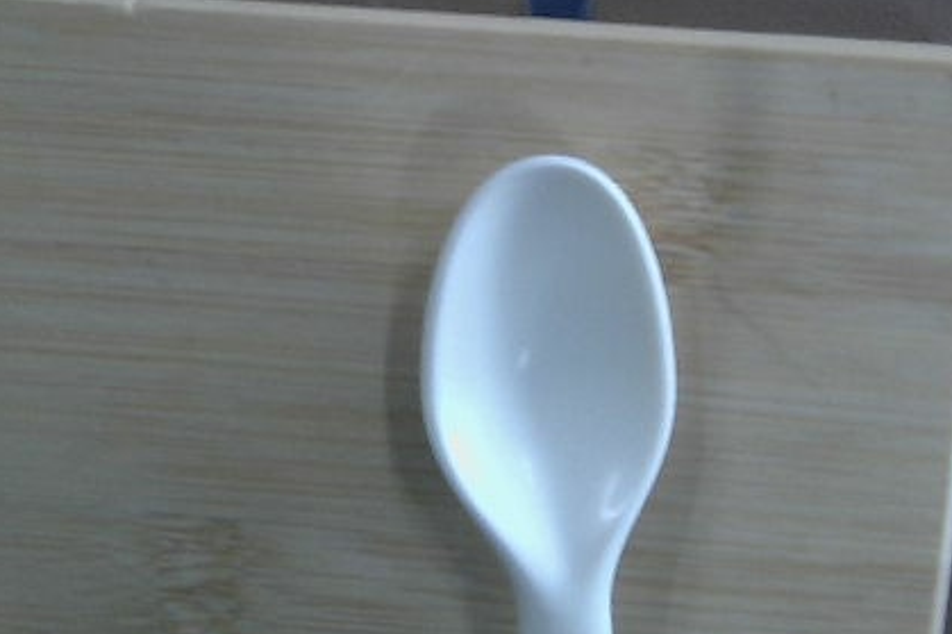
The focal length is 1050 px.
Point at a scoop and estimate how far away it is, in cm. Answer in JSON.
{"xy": [548, 373], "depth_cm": 14.0}
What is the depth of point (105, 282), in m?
0.147
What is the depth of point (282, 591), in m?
0.149
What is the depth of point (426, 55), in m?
0.143
